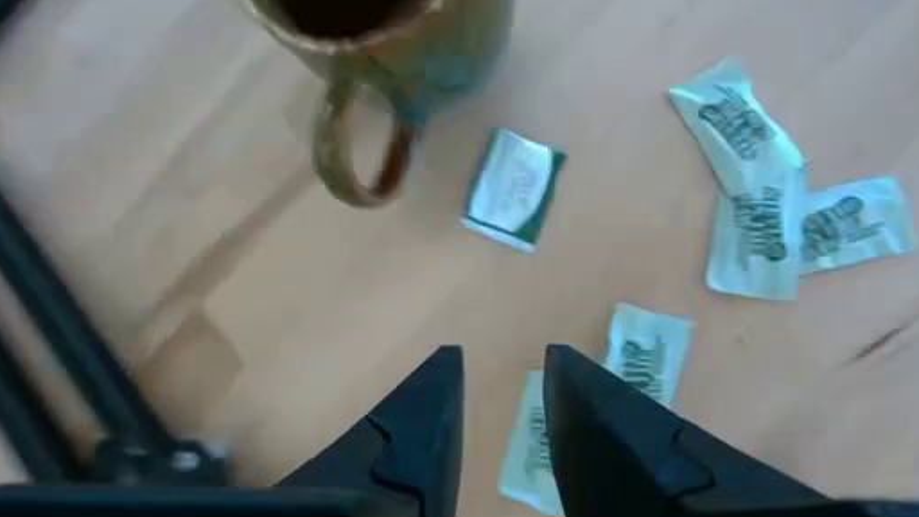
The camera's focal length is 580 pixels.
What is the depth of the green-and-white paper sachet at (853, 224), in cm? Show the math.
Actual size ≈ 3.4 cm
Endpoints: (845, 184), (861, 261)
Apparent size = √((861 − 845)² + (261 − 184)²) = 79 px
Distance = focal length × actual size ÷ apparent size = 580 × 3.4 ÷ 79 = 25.0 cm
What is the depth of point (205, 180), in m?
0.334
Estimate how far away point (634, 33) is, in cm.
28.2
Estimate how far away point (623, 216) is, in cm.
27.5
